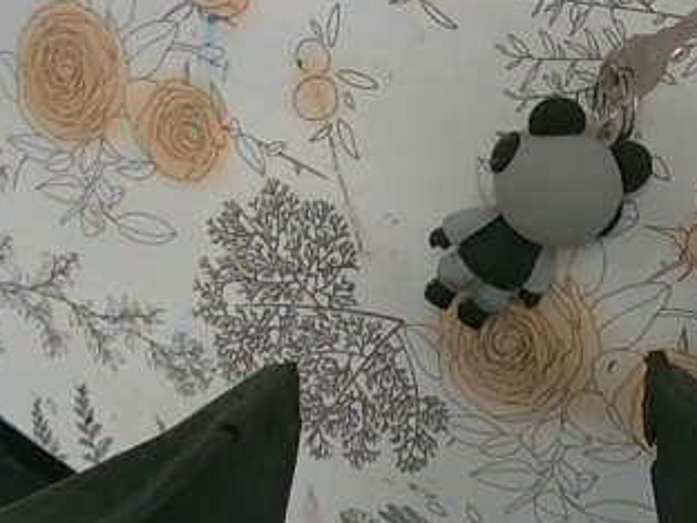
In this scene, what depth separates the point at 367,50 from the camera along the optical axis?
214 millimetres

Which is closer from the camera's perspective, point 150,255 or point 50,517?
point 50,517

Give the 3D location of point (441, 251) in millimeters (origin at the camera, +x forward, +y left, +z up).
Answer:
(213, -23, 2)

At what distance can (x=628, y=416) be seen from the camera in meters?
0.20

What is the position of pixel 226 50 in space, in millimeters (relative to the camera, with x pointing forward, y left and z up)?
(233, 31, 54)

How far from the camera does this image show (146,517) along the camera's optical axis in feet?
0.28

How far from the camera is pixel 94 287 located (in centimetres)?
26.9

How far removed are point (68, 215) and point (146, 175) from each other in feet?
0.10

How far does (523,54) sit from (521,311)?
59 millimetres

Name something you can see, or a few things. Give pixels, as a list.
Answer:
- panda keyring (535, 202)

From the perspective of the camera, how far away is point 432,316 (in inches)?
8.52

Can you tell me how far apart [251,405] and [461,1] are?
117 mm

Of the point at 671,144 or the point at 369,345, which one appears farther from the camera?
the point at 369,345

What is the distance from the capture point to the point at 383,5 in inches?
8.27

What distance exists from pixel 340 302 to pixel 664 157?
0.295ft

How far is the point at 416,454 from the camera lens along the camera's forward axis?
225 mm

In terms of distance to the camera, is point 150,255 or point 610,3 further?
point 150,255

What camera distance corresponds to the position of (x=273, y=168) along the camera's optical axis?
23.2cm
